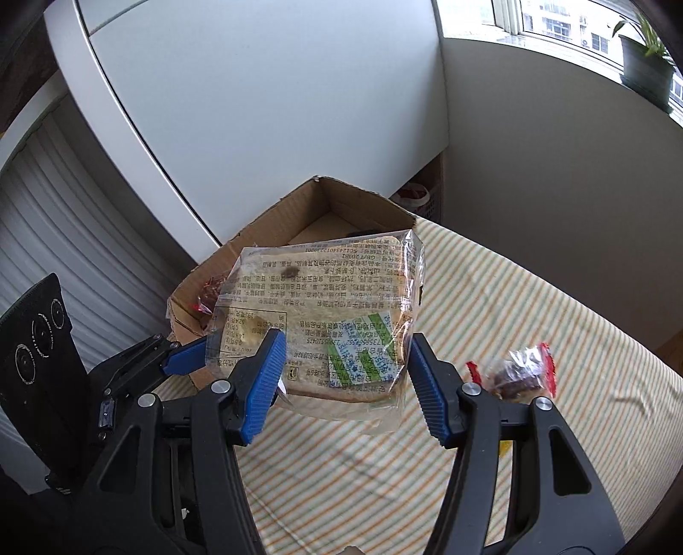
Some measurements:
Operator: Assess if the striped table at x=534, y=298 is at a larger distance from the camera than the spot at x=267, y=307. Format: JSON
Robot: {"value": true}
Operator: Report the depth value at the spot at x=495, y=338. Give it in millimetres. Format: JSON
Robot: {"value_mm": 213}
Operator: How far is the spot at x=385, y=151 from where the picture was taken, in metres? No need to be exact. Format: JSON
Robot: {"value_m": 0.48}
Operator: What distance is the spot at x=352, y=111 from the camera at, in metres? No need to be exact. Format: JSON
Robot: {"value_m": 0.38}
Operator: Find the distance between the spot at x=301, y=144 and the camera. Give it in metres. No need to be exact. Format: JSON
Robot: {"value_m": 0.35}
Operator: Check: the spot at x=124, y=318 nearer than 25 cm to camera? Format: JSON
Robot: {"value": false}
